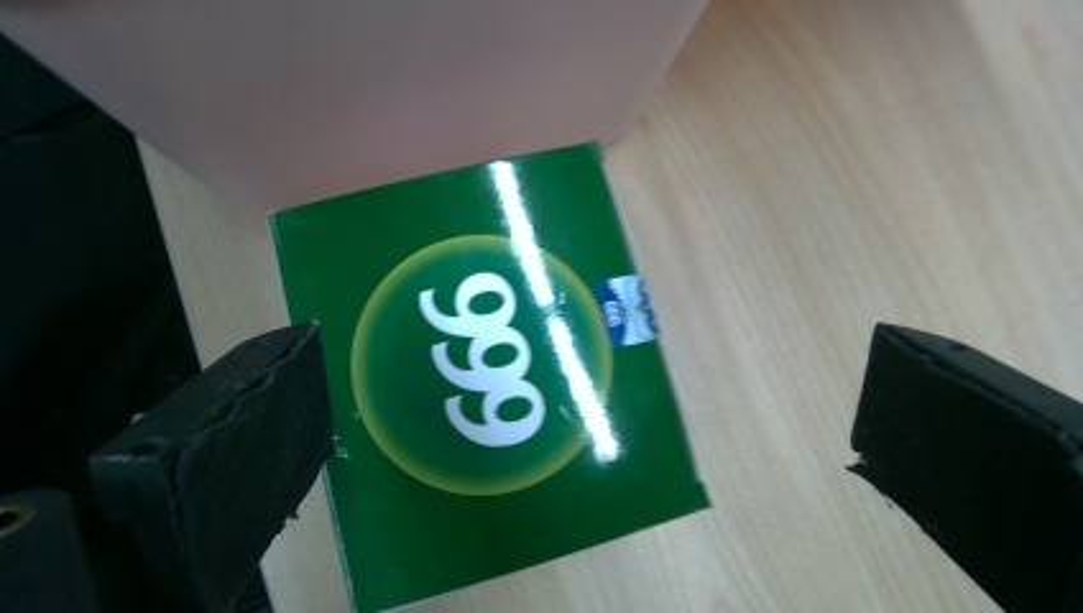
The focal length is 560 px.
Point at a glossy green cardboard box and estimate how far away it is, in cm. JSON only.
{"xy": [512, 458], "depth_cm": 11.5}
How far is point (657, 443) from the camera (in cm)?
11.9
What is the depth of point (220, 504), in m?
0.06
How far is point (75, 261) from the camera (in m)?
0.20
